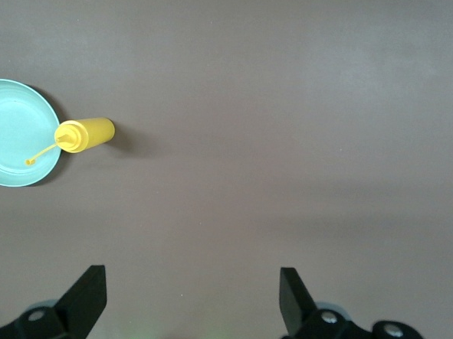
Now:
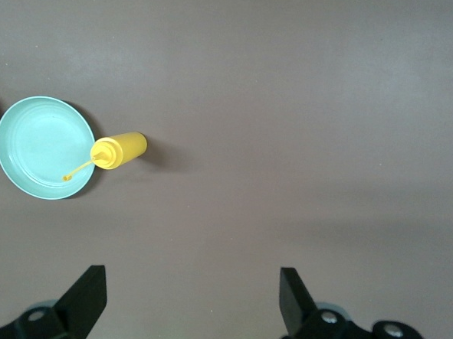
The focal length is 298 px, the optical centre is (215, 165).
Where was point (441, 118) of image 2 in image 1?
[395, 107]
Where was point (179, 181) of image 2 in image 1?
[148, 167]
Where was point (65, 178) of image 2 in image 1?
[28, 162]
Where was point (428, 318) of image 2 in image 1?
[382, 292]
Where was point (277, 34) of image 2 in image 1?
[244, 22]
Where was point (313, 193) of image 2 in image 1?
[279, 178]
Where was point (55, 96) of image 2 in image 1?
[16, 79]
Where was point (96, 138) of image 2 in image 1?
[60, 122]
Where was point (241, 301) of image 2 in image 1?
[211, 284]
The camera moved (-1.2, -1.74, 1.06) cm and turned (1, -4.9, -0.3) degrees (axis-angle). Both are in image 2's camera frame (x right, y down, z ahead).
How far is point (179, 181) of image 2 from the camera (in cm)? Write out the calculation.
Same point in image 1: (148, 167)
Lens distortion: small
With the camera's turn undone = (148, 167) rotated by (-1, 4.9, 0.3) degrees = (174, 172)
Disparity in y = 172 - 181 = -9 px, too small to triangulate
Estimated depth ≈ 57.7 cm
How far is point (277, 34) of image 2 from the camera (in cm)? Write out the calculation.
Same point in image 1: (244, 22)
Lens distortion: small
With the camera's turn undone = (244, 22) rotated by (-1, 4.9, 0.3) degrees = (270, 27)
Disparity in x = 270 - 277 = -7 px, too small to triangulate
Estimated depth ≈ 51.5 cm
